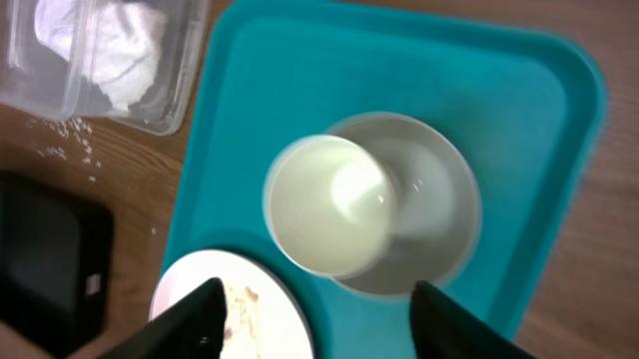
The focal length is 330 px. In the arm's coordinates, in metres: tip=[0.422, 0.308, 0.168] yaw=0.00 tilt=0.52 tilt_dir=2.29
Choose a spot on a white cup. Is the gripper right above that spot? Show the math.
White cup: pixel (329, 192)
Going straight down, the gripper lands at: (369, 240)
Gap right in the image ≈ -0.023 m
Gap up in the image ≈ 0.023 m
Image right, in the arm's axes = (cos(yaw), sin(yaw)) = (cos(0.00), sin(0.00)) = (1.000, 0.000)
Image up, in the arm's axes = (-sin(yaw), cos(yaw)) = (0.000, 1.000)
Move = gap right * image right + gap up * image up = -0.023 * (1.000, 0.000) + 0.023 * (0.000, 1.000) = (-0.023, 0.023) m
Target = tip + move = (0.422, 0.308) + (-0.023, 0.023) = (0.399, 0.331) m
Length of the move = sqrt((-0.023)^2 + 0.023^2) = 0.033 m
Lined up (within 0.02 m)? 0.033 >= 0.02, so no
